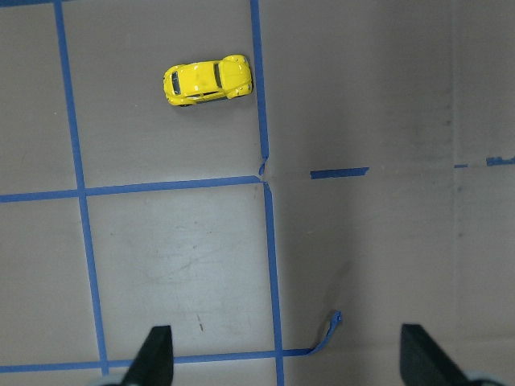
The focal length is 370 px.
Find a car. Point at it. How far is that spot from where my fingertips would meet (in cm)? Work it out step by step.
Where the fingertips would meet: at (288, 328), depth ≈ 16.0 cm
Car: at (199, 82), depth ≈ 43.0 cm
Forward = object depth - fingertip depth = 43.0 - 16.0 = 27.0 cm
Right of the fingertips ≈ -8.3 cm
Down from the fingertips ≈ -18.6 cm
Straight-line distance = √(forward² + right² + down²) = √(27.0² + (-8.3)² + (-18.6)²) = 33.8 cm
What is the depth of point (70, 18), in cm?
45.9
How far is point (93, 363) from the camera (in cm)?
51.4
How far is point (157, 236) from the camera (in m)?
0.491
